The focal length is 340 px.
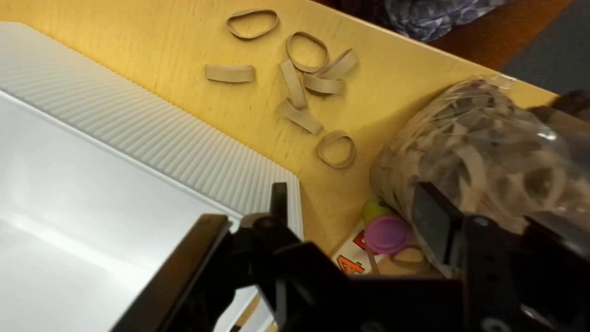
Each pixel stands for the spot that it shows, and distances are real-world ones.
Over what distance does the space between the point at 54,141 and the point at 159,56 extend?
17.9 centimetres

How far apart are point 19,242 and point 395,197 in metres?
0.491

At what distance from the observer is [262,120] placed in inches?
15.41

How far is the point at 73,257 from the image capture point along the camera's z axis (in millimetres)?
476

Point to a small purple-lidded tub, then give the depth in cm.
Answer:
(386, 234), 38.9 cm

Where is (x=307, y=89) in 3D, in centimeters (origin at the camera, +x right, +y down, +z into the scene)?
(1.4, -8.6, 37.6)

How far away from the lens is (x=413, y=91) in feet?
1.222

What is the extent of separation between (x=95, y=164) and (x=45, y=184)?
0.254 ft

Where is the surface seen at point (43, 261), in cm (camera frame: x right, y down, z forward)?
(-34.3, 13.0, 46.1)

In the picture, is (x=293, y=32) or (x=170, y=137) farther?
(x=293, y=32)

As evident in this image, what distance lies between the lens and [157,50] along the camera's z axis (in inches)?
14.41

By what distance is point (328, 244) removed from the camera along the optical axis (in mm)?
454

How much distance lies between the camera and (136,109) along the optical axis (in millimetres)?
319

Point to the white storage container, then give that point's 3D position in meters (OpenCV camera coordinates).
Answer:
(193, 152), at (-0.093, -0.013, 0.310)

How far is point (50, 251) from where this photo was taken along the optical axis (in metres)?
0.468

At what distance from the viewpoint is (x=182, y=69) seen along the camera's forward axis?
1.223 feet

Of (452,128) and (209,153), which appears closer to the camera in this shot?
(452,128)

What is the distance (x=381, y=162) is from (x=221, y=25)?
22.3 cm
